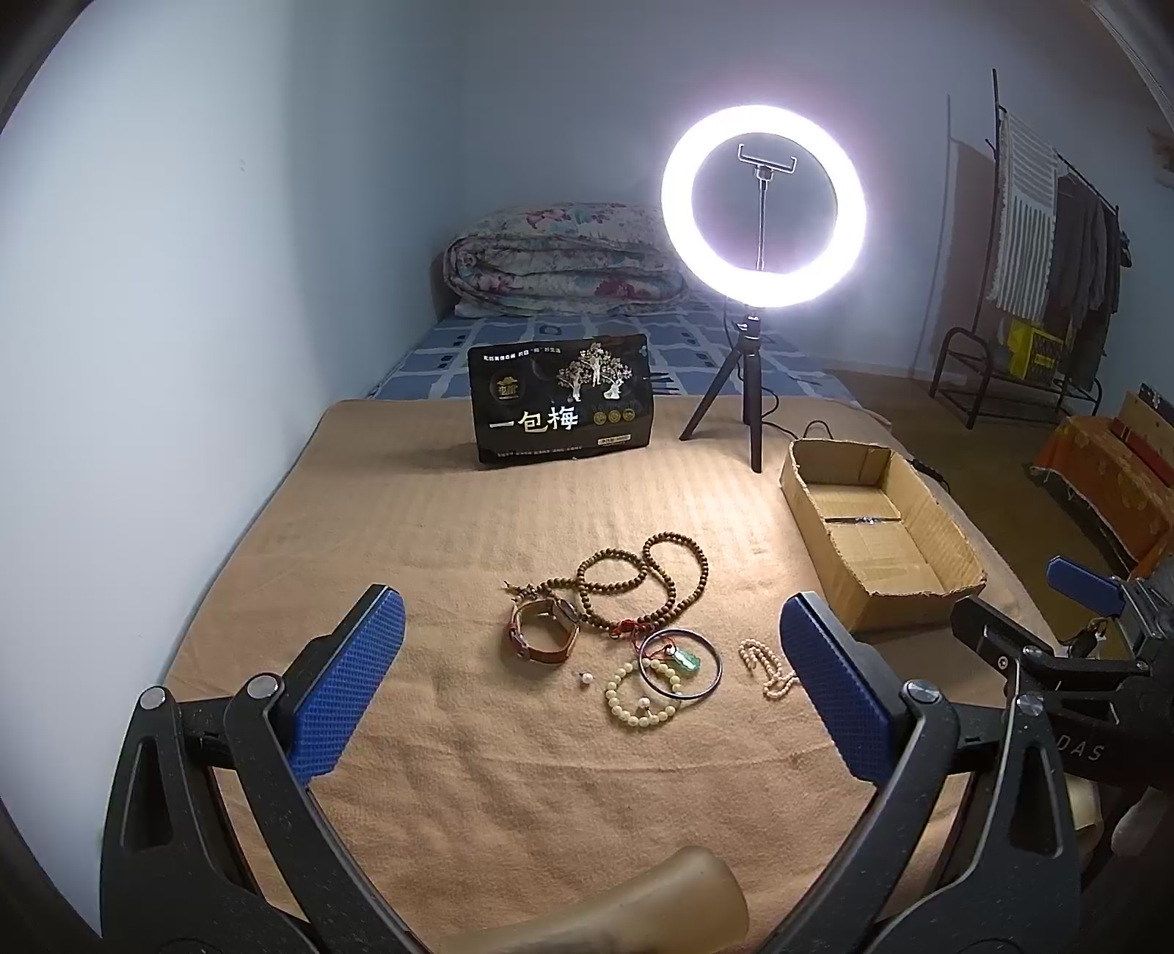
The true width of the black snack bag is 15.3 centimeters.
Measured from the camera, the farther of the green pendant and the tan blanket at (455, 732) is the green pendant.
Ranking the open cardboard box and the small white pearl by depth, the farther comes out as the open cardboard box.
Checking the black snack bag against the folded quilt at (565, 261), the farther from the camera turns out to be the folded quilt.
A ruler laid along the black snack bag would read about 24.0 centimeters.
